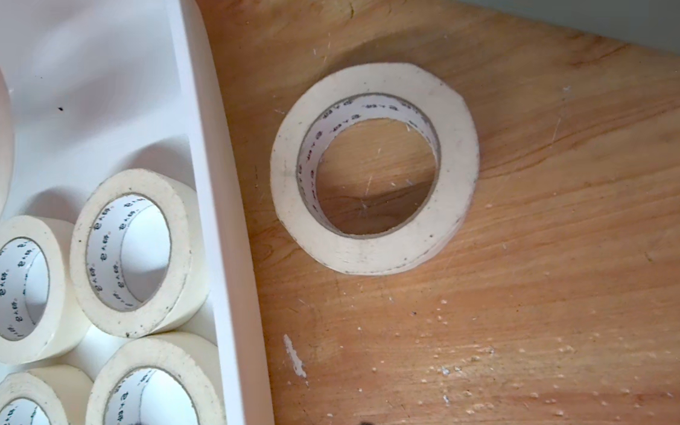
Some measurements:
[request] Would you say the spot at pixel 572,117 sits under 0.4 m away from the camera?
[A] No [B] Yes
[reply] [B] Yes
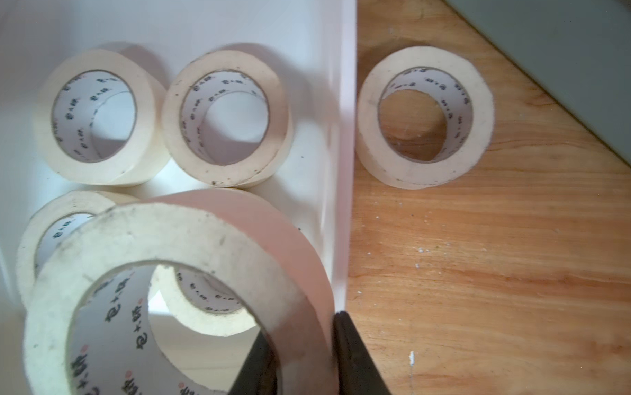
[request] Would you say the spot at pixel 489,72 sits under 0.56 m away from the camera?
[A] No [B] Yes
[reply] [B] Yes
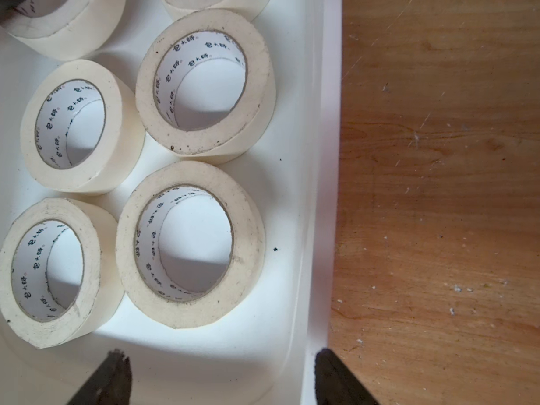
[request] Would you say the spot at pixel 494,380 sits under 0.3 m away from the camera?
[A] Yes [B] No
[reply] [A] Yes
